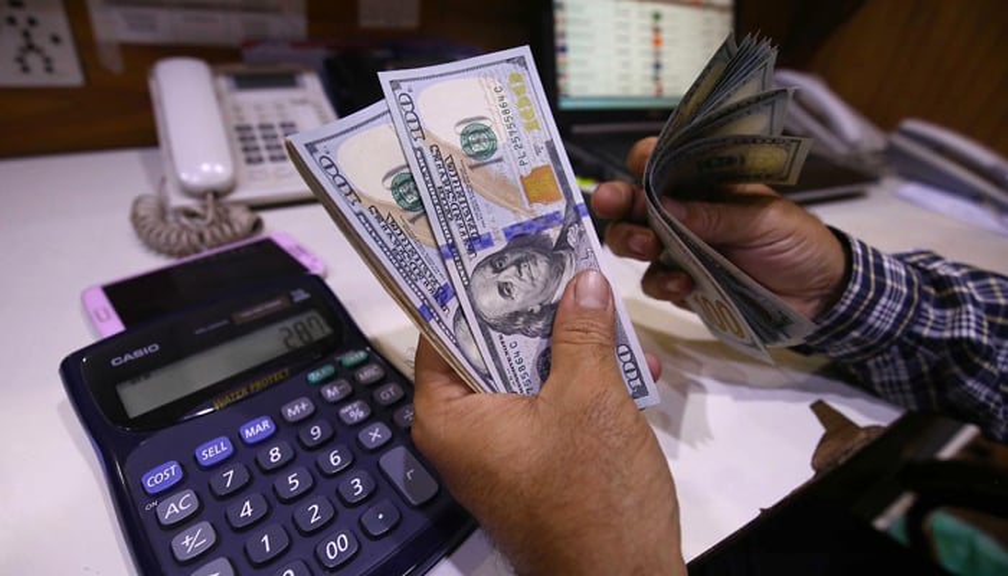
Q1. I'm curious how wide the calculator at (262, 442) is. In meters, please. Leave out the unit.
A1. 0.108

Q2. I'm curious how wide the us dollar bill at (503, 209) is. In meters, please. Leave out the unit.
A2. 0.057

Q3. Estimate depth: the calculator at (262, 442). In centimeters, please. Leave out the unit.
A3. 21.7

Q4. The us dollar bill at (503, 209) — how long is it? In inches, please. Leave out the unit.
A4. 5.9

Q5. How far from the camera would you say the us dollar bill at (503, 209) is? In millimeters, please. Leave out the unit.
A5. 242

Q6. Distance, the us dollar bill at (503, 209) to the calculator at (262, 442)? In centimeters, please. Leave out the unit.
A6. 12.0

